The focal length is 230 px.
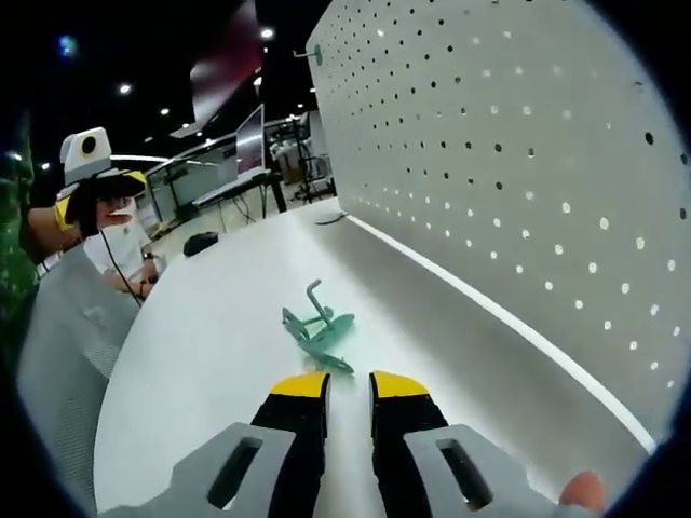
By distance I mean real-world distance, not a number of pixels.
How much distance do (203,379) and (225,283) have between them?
0.168 m

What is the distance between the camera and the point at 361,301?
0.208m

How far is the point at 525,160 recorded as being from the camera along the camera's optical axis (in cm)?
9.2

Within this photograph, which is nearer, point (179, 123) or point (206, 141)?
point (179, 123)

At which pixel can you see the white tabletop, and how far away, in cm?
[205,356], 16.9 cm

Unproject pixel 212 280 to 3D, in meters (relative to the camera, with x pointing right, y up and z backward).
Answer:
(-0.211, -0.020, -0.305)

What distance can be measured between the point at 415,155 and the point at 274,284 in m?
0.207

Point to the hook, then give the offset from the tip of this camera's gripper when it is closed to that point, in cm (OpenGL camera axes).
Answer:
(332,334), offset (-2.5, 0.4, -4.1)

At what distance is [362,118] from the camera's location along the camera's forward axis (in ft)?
0.775

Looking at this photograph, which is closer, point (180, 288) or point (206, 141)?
point (180, 288)

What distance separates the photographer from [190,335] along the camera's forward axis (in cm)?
19.8

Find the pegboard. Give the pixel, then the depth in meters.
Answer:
(507, 162), 0.104 meters

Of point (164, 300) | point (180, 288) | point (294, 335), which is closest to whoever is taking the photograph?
point (294, 335)

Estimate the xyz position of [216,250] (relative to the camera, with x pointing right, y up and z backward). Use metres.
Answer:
(-0.283, 0.034, -0.426)

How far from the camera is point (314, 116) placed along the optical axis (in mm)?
4798

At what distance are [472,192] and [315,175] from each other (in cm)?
493.5

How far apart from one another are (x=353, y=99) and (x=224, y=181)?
582.6cm

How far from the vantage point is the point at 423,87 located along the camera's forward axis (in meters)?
0.133

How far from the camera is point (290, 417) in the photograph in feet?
0.211

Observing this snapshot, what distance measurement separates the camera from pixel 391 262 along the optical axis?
25.6cm
